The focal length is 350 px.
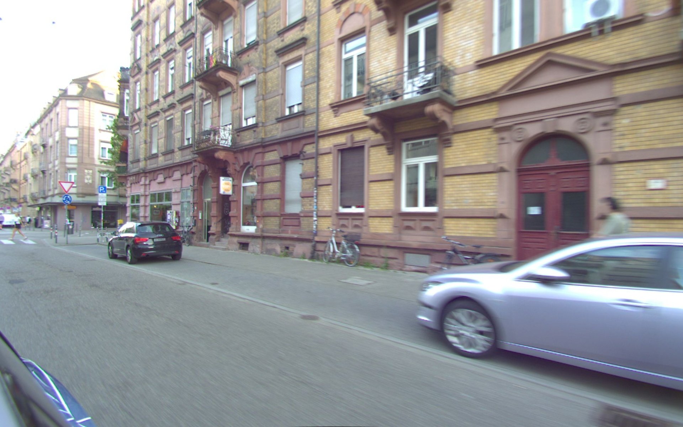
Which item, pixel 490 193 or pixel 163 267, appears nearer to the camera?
pixel 490 193

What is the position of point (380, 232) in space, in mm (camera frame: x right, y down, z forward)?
(1337, 592, 10756)

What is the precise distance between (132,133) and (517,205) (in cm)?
2594

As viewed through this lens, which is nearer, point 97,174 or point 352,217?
point 352,217

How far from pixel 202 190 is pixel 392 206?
39.8 ft

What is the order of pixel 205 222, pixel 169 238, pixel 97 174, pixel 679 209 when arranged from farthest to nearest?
1. pixel 97 174
2. pixel 205 222
3. pixel 169 238
4. pixel 679 209

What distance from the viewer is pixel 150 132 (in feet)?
76.9

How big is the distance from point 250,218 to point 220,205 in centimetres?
191

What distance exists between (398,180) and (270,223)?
20.6 feet

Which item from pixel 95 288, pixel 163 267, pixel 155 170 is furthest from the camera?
pixel 155 170

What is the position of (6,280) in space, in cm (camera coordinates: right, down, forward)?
(-810, 163, 873)

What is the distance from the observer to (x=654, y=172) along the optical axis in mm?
6570

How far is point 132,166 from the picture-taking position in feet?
82.8

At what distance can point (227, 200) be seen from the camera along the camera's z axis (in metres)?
17.6

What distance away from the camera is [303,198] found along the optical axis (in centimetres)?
1314

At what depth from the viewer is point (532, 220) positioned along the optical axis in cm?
822

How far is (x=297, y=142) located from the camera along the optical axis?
1344 cm

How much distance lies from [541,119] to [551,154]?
81 cm

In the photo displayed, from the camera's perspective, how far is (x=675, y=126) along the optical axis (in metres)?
6.38

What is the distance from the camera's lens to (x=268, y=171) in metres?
14.6

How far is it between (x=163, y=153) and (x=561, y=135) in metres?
21.2

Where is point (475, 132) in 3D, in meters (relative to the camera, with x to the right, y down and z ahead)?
(3.49, -1.94, 8.87)

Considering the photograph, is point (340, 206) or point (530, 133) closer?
point (530, 133)
